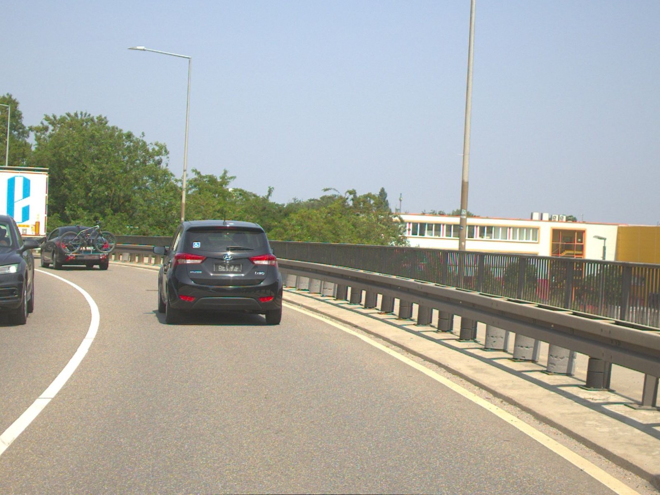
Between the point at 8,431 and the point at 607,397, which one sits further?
the point at 607,397

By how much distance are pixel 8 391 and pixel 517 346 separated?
6.08 meters

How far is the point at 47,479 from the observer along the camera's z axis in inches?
336

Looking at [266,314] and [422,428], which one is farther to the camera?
[266,314]

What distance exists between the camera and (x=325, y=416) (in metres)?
11.5

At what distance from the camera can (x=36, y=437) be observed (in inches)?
400

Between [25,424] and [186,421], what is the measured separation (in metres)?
1.28

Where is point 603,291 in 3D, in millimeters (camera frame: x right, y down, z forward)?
(4128, 655, 21403)

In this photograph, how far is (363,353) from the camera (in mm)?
17208

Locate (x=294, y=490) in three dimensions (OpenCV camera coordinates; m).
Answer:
(-0.21, 1.42, 8.31)

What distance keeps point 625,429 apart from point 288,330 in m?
10.9

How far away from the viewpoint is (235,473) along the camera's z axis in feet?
29.0

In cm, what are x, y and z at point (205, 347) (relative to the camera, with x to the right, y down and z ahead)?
(-155, 123, 1746)

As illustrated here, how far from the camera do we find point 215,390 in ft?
43.1

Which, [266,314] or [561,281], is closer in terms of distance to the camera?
[266,314]

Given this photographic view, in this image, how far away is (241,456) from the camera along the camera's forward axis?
30.9 feet

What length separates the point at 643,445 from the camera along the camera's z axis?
9.62 meters

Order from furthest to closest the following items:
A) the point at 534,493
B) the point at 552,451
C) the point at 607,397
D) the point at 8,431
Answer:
the point at 607,397 > the point at 8,431 > the point at 552,451 > the point at 534,493

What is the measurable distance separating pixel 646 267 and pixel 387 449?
34.6 ft

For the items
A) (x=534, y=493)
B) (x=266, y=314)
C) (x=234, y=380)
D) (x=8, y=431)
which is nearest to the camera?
(x=534, y=493)

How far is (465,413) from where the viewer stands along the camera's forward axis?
1168 centimetres

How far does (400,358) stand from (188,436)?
6481mm

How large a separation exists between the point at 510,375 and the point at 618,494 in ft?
19.2
